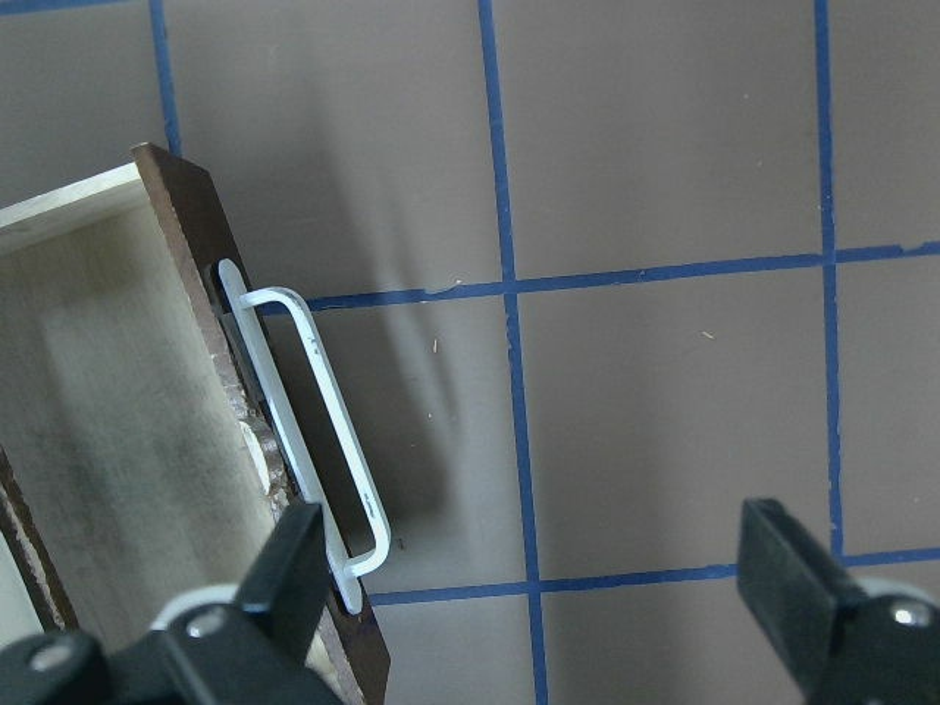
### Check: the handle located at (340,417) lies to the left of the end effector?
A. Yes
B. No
A

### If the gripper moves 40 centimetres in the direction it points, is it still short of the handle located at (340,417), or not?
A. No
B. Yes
A

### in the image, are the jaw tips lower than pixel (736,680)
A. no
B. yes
A

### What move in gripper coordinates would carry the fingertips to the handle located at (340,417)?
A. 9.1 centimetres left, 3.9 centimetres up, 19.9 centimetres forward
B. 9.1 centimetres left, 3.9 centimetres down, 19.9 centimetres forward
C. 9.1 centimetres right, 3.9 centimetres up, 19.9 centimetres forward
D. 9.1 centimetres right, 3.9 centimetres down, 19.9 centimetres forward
B

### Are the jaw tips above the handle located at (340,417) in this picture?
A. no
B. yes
A

